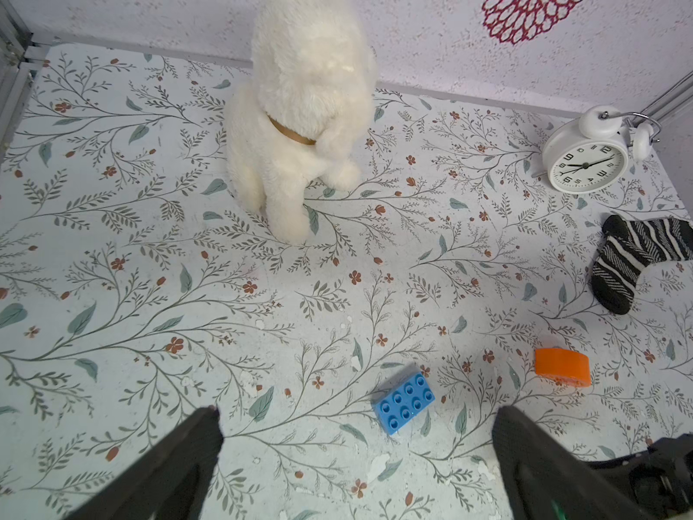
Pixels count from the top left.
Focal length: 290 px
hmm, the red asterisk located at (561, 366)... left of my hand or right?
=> Right.
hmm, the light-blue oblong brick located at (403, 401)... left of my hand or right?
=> Right.
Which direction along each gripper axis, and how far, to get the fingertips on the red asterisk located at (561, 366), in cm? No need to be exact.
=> Go 25 centimetres right, 19 centimetres down and 20 centimetres forward.
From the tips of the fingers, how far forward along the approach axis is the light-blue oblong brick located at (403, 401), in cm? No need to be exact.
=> That'd be 15 centimetres.
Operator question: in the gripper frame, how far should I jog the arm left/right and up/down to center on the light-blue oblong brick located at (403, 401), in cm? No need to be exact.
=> It's 4 centimetres right and 18 centimetres down.
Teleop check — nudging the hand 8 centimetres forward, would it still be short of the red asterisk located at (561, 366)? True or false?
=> true
